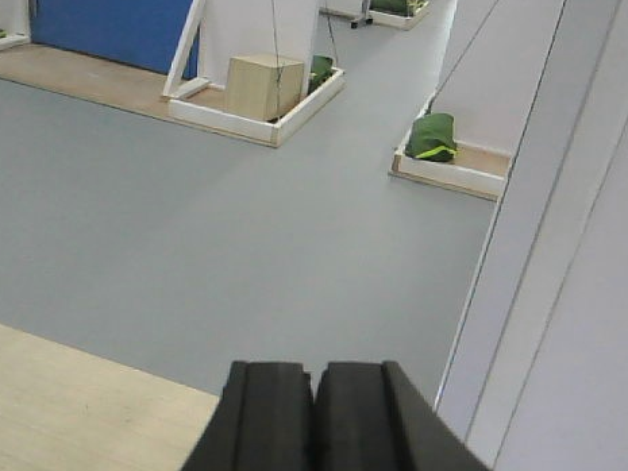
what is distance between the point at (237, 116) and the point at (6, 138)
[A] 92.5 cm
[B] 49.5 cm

A

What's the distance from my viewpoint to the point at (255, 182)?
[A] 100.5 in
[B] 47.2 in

A

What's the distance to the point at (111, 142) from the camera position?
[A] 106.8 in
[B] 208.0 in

A

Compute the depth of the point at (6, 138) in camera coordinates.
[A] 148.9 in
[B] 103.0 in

B

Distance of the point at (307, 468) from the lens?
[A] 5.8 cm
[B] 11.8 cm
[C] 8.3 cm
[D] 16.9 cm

C

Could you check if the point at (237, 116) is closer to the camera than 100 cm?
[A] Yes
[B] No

B

